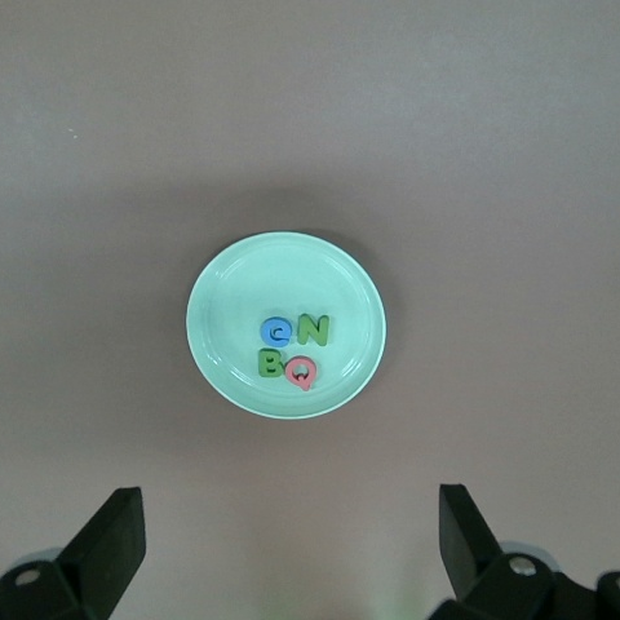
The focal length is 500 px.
Question: What's the z-distance of the mint green plate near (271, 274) from the camera? Reply in plain English.
Answer: Roughly 502 millimeters.

Question: Which way is the mint green plate from the gripper, left or right? Reply in plain English.
Answer: Left for the mint green plate.

